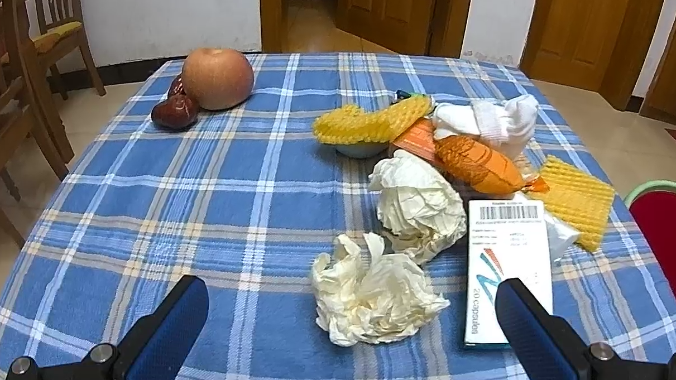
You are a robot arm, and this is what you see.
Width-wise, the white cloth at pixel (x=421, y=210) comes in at 4.3 cm.
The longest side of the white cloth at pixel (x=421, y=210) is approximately 6.4 cm.
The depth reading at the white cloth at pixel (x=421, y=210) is 18.1 cm.
